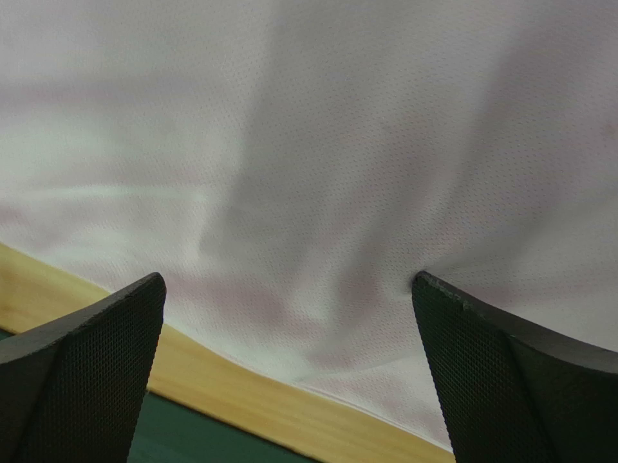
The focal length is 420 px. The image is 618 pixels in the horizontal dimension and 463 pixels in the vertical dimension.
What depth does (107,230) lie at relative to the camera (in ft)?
0.568

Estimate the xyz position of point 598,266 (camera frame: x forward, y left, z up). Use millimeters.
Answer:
(137, -93, -11)

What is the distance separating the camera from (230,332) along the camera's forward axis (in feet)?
0.616

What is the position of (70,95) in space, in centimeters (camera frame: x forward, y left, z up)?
(14.5, 8.6, 4.9)

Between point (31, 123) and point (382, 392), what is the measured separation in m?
0.183

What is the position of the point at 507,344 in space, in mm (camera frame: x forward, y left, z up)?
(87, -41, -23)

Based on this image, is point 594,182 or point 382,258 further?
point 382,258

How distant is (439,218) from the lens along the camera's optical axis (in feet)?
0.458

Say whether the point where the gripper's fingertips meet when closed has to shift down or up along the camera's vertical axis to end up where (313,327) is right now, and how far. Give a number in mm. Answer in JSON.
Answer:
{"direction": "down", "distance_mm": 24}

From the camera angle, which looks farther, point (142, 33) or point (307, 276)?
point (307, 276)

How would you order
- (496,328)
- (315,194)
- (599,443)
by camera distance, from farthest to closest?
1. (315,194)
2. (496,328)
3. (599,443)

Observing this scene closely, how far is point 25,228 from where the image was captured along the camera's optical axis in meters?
0.183

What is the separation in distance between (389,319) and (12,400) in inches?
5.01

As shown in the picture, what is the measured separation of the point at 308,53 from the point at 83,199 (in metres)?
0.111

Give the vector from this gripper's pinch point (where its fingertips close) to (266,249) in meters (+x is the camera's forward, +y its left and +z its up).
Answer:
(0.011, 0.010, 0.010)

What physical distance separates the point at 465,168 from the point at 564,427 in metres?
0.080

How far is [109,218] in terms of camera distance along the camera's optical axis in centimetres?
17.0

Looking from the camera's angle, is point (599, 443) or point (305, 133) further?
point (305, 133)

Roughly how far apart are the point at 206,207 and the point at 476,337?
103 mm

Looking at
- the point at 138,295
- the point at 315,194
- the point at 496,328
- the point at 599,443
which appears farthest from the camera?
the point at 315,194

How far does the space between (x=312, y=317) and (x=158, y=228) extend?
7.3 centimetres

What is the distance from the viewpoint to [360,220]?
0.479ft

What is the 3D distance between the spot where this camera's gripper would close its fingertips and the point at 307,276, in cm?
1.5

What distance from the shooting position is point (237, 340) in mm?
189

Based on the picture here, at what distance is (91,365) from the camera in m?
0.094

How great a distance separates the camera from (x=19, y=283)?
0.665ft

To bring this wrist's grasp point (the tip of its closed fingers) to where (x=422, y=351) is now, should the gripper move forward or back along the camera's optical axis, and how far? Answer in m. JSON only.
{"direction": "forward", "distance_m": 0.020}
